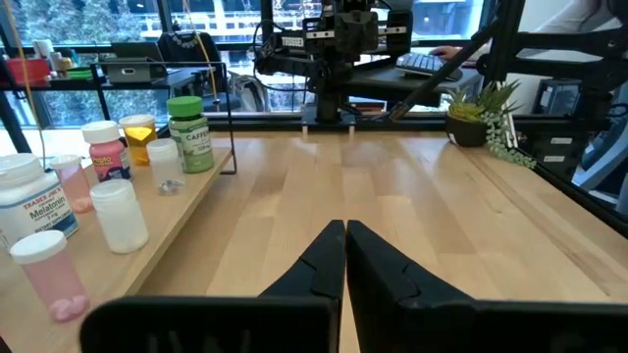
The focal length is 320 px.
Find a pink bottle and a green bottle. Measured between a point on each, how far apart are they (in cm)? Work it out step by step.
Pink bottle: at (37, 253), depth: about 20.4 cm
Green bottle: at (186, 123), depth: about 42.4 cm
Difference in the image plane: about 12.4 cm
Depth difference = 42.4 - 20.4 = 22.0 cm
Distance = sqrt(difference in the image plane^2 + depth difference^2) = sqrt(12.4^2 + 22.0^2) = 25.3 cm
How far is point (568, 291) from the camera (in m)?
0.30
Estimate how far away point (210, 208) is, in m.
0.43
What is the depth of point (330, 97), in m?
0.70
